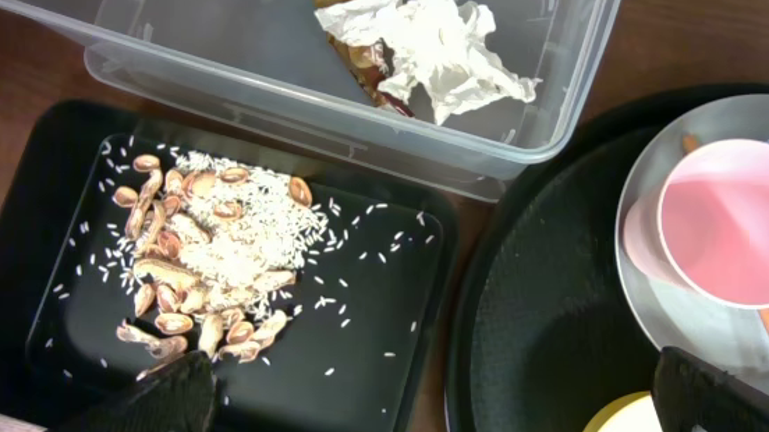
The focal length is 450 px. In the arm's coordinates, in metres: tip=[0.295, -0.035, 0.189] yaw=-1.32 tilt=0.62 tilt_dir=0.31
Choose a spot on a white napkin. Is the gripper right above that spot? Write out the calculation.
White napkin: at (432, 31)
Spot straight below the gripper: (449, 319)
Offset right in the picture ≈ -0.009 m
Offset up in the picture ≈ 0.170 m
Picture right, in the arm's axes = (cos(yaw), sin(yaw)) = (cos(-1.32), sin(-1.32)) = (0.248, -0.969)
Picture up, in the arm's axes = (-sin(yaw), cos(yaw)) = (0.969, 0.248)
Move = offset right × picture right + offset up × picture up = -0.009 × (0.248, -0.969) + 0.170 × (0.969, 0.248) = (0.162, 0.051) m
Goal = tip + move = (0.295, -0.035) + (0.162, 0.051) = (0.457, 0.016) m
Distance to move = √(0.162² + 0.051²) = 0.170 m
Lined up (within 0.02 m)? 0.170 ≥ 0.02, so no
